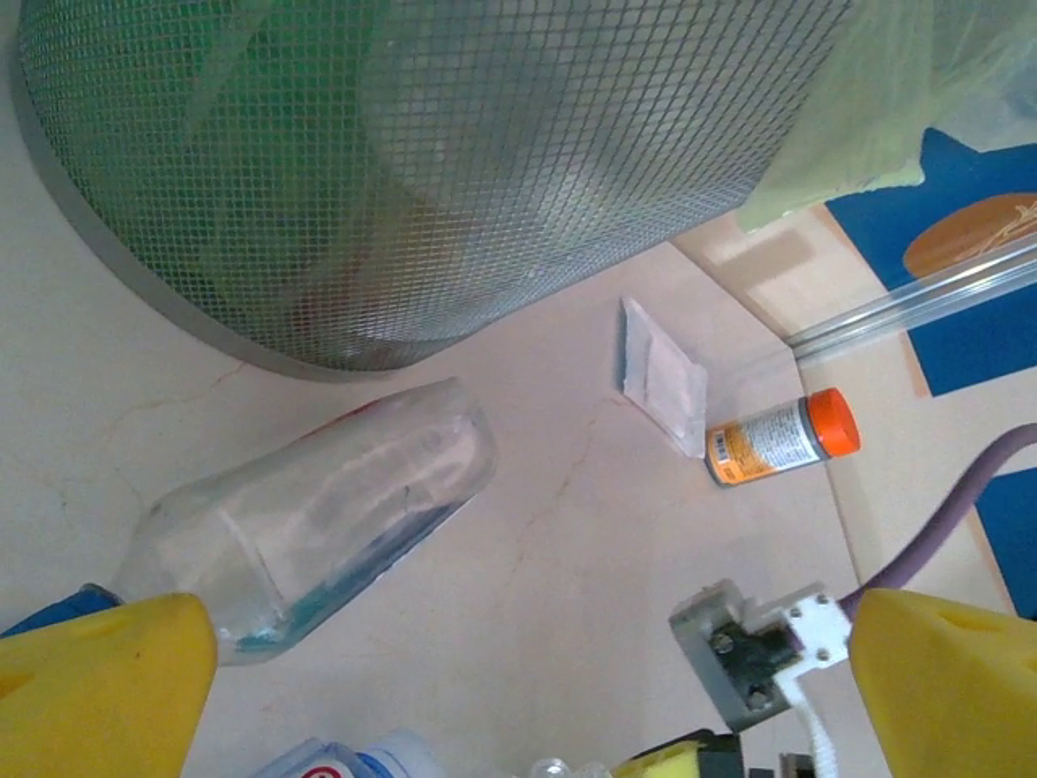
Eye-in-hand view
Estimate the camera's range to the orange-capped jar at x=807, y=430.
The depth is 47.0 cm.
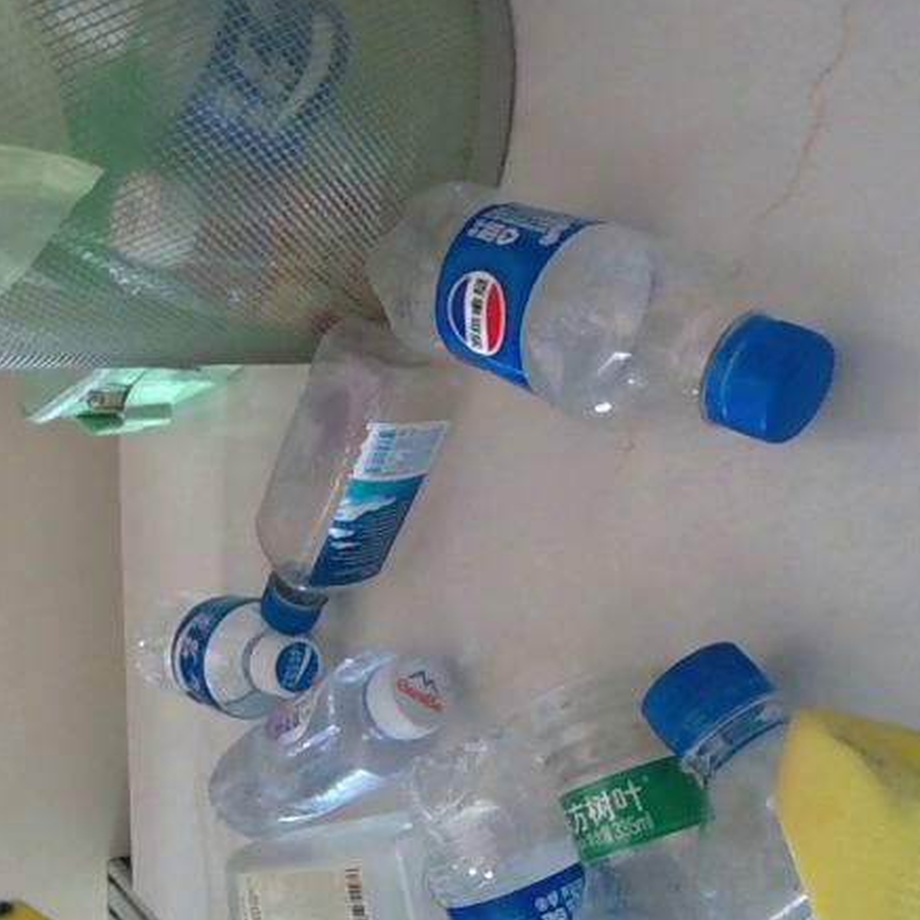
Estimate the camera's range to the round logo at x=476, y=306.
The depth is 25.8 cm.
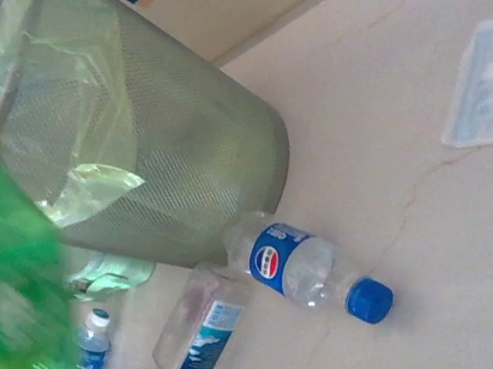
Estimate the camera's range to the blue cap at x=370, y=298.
The depth is 32.6 cm.
